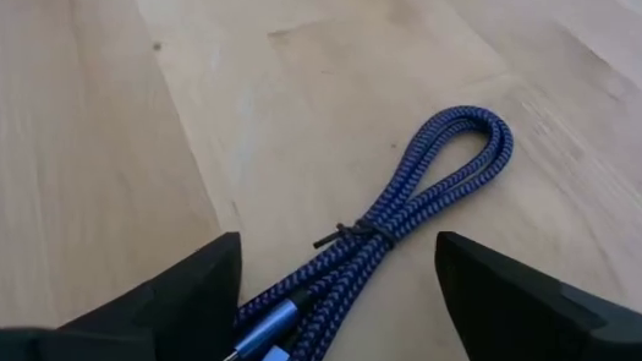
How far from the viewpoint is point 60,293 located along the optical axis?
0.326ft

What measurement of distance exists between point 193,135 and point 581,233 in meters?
0.13

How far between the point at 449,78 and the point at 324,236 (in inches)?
3.59

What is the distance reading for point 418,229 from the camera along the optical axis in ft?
0.41

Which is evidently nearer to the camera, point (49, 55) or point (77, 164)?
point (77, 164)

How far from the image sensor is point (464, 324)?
0.306ft

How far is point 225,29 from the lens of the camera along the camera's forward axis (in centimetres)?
16.5

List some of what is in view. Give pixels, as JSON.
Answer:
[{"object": "blue-purple cable", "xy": [420, 190]}]

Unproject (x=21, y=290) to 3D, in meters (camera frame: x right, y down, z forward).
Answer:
(-0.078, 0.029, 0.098)

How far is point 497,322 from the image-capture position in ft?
0.26

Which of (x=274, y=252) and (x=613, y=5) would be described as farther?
(x=613, y=5)

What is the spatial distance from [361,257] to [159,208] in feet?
0.20

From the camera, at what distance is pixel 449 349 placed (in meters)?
0.11

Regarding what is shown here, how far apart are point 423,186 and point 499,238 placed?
0.03 meters

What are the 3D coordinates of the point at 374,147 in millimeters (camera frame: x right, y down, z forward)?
(19, -12, 140)

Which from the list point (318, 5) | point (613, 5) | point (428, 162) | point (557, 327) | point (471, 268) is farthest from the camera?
point (613, 5)

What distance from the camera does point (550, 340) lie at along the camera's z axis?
6.6 cm

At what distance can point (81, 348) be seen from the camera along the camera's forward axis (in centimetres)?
4.1
